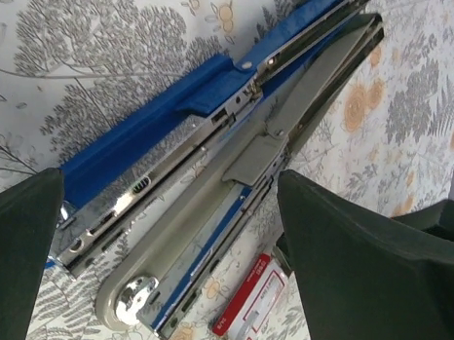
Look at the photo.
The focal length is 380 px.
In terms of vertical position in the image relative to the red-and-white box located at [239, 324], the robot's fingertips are further up.
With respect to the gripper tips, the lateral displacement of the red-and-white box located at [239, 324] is 2 in to the right.
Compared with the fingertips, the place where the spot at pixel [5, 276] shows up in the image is lower.
